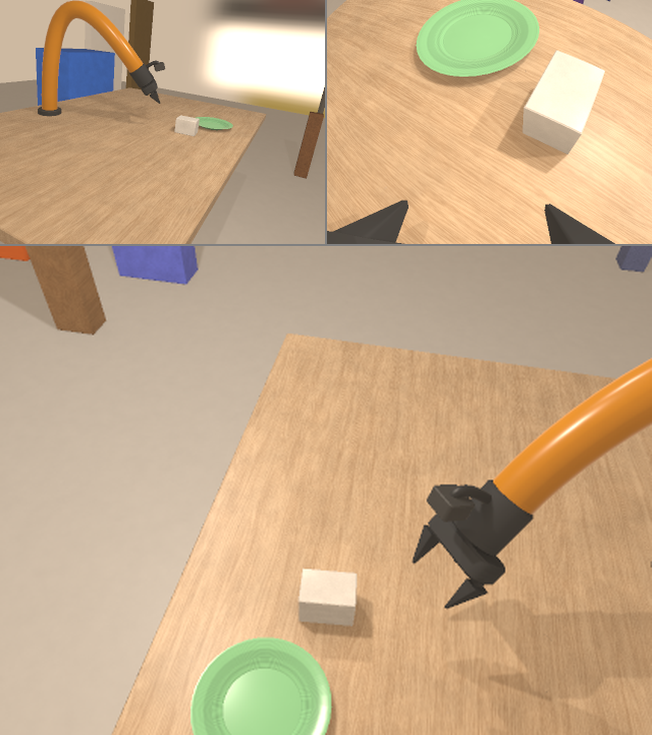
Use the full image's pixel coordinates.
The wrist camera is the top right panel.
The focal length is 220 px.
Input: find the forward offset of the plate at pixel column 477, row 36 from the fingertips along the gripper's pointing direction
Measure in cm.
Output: 23 centimetres
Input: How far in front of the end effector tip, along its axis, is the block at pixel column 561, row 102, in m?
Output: 0.09 metres
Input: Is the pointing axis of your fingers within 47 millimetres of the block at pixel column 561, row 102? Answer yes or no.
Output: no
